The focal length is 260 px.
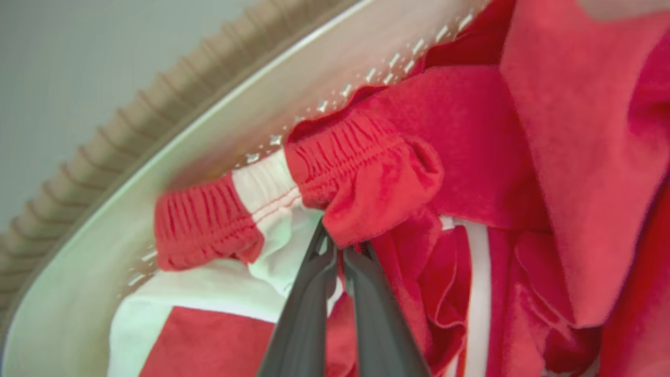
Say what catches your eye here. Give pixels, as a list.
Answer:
- basket wall (209,136)
- red clothing (471,131)

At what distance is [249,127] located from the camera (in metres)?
0.103

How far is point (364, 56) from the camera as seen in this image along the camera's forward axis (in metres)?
0.108

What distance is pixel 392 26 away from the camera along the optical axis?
10.0 cm

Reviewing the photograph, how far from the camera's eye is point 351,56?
0.341ft

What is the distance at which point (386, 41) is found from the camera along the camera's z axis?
0.106 metres

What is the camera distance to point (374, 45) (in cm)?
10.5

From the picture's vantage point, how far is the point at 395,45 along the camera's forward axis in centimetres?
11.0
